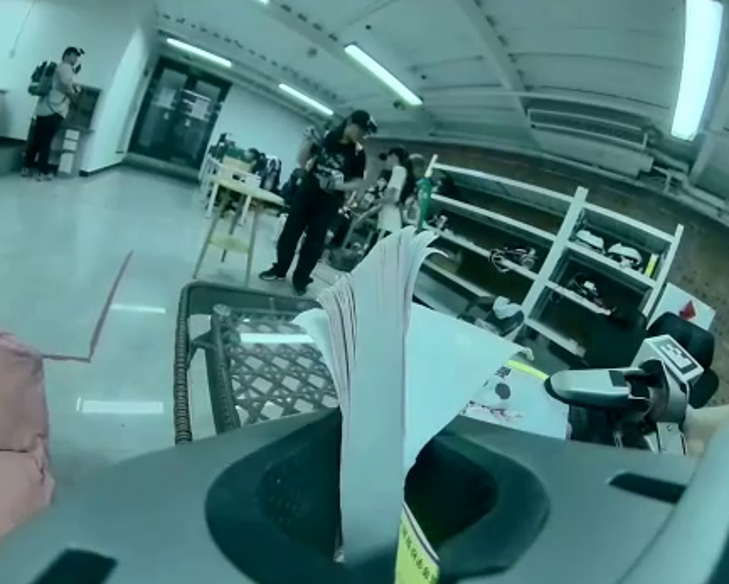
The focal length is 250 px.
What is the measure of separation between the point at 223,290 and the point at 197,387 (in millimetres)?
218

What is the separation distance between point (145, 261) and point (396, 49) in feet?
11.391

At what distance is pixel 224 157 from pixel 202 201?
4.022 ft

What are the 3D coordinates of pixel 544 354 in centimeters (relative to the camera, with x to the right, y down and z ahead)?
(189.1, 67.6, 230.4)

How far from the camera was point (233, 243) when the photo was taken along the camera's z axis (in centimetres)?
184.0

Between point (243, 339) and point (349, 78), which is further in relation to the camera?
point (349, 78)

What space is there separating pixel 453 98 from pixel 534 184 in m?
1.659

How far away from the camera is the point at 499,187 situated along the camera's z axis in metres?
2.772

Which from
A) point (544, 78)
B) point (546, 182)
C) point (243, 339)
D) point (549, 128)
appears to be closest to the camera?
point (243, 339)

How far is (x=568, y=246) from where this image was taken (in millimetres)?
1991

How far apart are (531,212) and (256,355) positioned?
3488mm

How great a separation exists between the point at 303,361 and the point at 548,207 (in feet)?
10.934

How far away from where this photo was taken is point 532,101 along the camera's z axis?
80.14 inches

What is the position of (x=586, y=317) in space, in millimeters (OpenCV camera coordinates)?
(2195, 274, 2022)

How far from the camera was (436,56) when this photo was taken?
7.196ft

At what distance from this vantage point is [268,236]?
3479mm

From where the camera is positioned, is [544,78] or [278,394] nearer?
[278,394]

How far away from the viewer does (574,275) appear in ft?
6.973

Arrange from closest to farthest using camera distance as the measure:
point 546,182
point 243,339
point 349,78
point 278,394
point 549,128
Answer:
point 278,394
point 243,339
point 549,128
point 546,182
point 349,78

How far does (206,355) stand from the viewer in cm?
31.6

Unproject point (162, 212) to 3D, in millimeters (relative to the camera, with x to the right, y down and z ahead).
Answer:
(-2430, -924, 2507)

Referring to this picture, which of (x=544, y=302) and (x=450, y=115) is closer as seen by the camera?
(x=544, y=302)

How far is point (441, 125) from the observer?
3.837 meters
